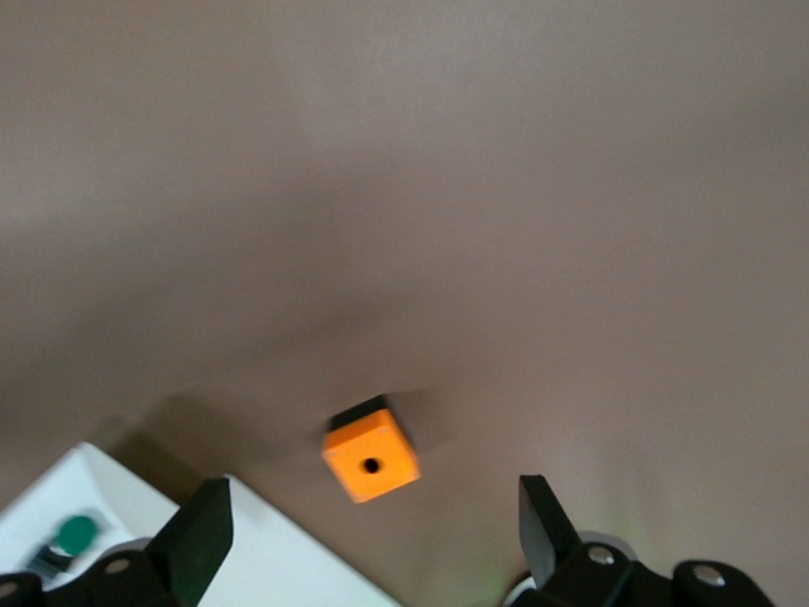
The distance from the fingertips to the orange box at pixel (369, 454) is 36.1cm.
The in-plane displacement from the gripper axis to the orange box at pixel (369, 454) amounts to 2.6cm left and 13.5cm down.
